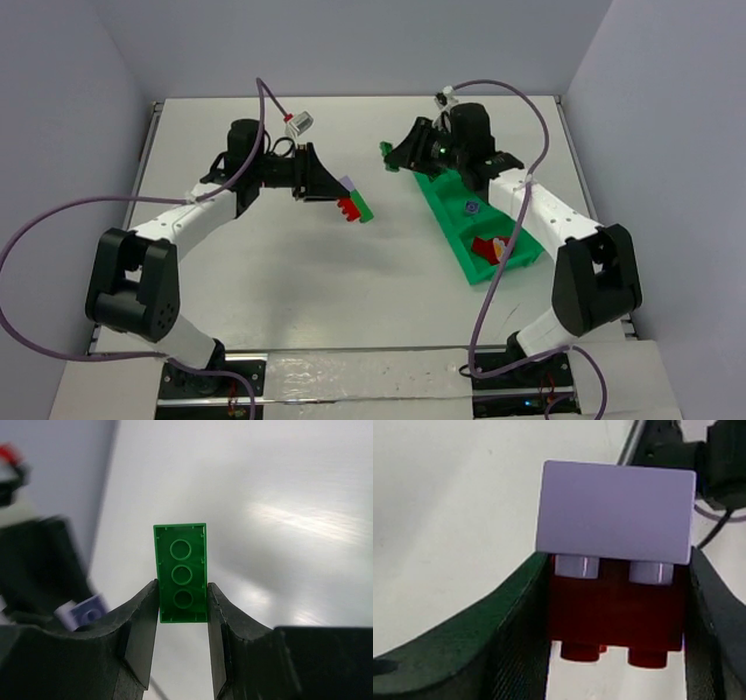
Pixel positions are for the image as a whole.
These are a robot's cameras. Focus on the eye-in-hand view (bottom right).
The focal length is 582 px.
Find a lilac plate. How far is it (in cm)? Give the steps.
Pixel: (614, 512)
Opposite edges: (538, 516), (689, 529)
Apparent span = sqrt((689 - 538)^2 + (529 - 516)^2) = 152 px
Real span: about 3.0 cm
Distance from the camera = focal length * real span / apparent span = 582 * 3.0 / 152 = 11.5 cm
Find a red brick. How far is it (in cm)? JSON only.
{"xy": [614, 627], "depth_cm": 12.1}
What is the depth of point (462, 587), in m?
0.375
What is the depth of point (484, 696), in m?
0.080
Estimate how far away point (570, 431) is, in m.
0.505
